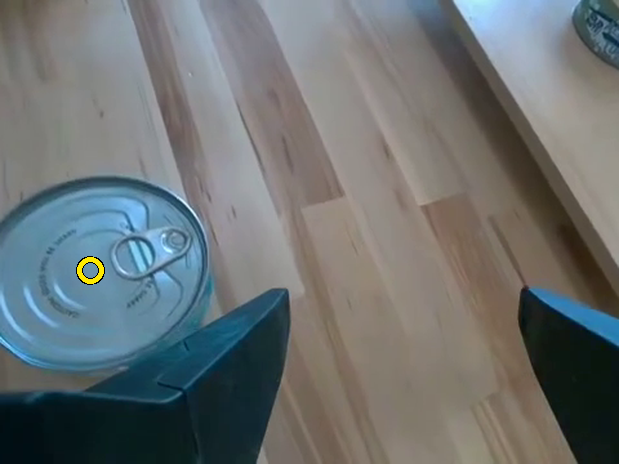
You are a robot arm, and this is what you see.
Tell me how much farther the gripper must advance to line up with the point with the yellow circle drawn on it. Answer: About 6.1 centimeters, forward only.
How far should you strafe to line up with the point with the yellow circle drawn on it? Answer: That's 12.8 centimeters left.
